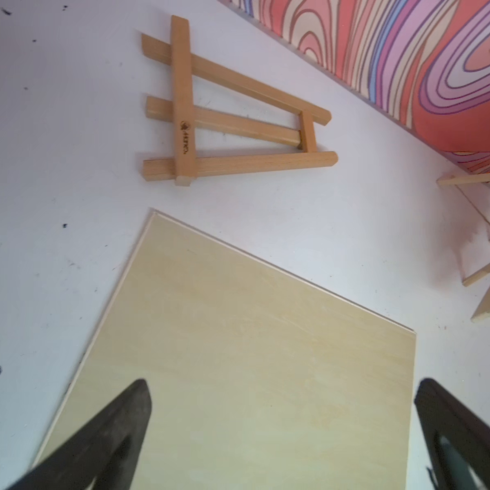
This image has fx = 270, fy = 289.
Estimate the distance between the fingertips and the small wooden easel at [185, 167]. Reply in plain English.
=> Distance from the fingertips to the small wooden easel at [185, 167]: 10.1 in.
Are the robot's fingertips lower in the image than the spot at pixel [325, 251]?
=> Yes.
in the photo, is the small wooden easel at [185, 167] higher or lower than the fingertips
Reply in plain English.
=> In the photo, the small wooden easel at [185, 167] appears higher than the fingertips.
